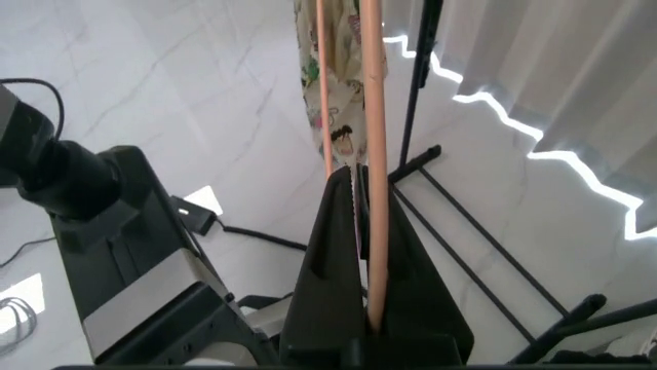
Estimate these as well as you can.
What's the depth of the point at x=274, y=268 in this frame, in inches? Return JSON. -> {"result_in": 46.5}
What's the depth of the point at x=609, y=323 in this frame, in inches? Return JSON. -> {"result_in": 29.1}
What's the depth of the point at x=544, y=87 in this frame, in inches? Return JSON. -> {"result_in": 46.3}
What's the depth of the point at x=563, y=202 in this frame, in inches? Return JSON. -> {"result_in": 46.8}
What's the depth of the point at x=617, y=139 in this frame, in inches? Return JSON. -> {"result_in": 41.8}
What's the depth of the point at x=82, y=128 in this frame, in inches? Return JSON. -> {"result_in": 63.1}
